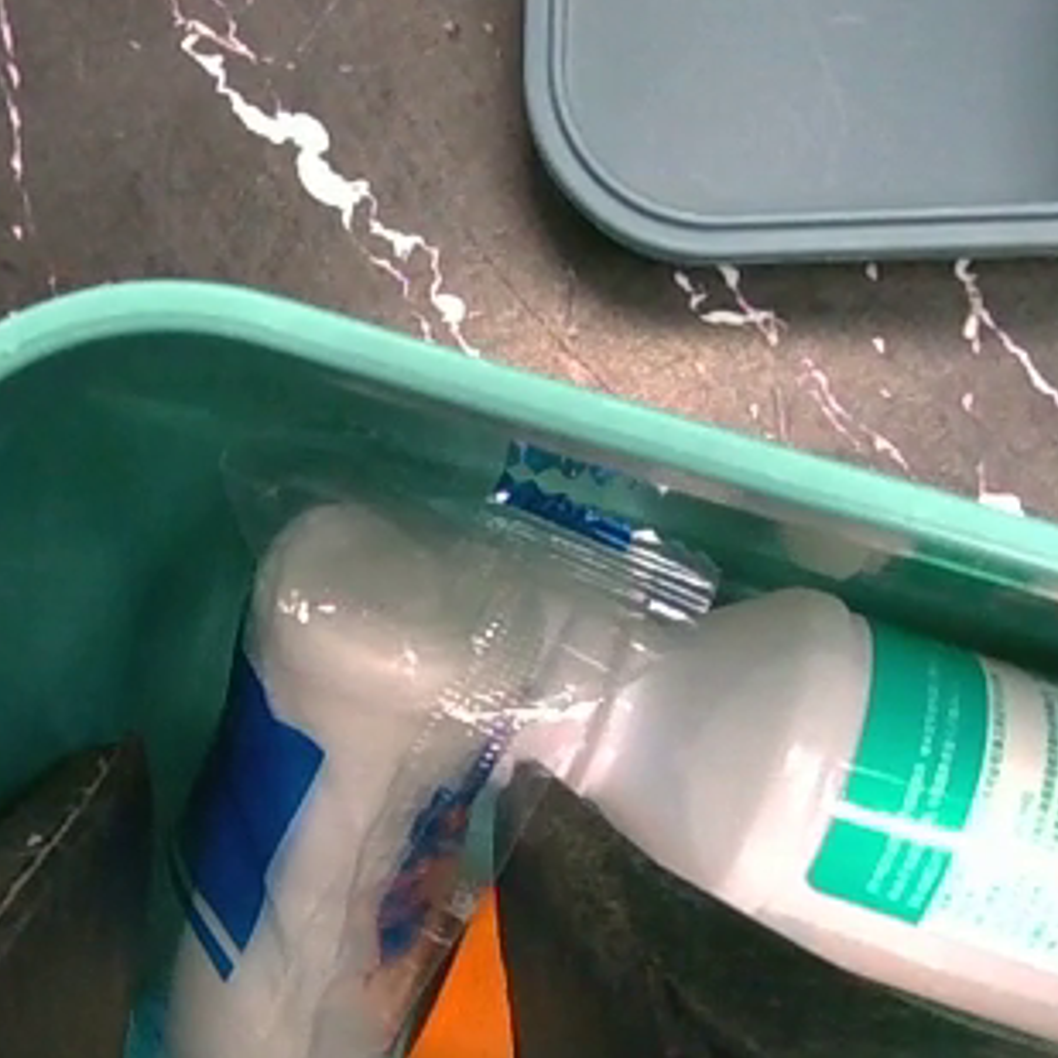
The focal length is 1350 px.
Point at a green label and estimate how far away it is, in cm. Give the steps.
Position in the image: (885, 861)
Endpoints: (875, 909), (942, 647)
Span in pixels = sqrt((942 - 875)^2 + (909 - 647)^2) = 270 px
Actual span: about 3.2 cm
Distance = focal length * actual span / span in pixels = 1350 * 3.2 / 270 = 16.0 cm
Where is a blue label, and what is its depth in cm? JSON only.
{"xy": [261, 768], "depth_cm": 14.0}
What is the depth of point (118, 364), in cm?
8.8
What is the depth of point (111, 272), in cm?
20.6
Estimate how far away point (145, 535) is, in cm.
13.0
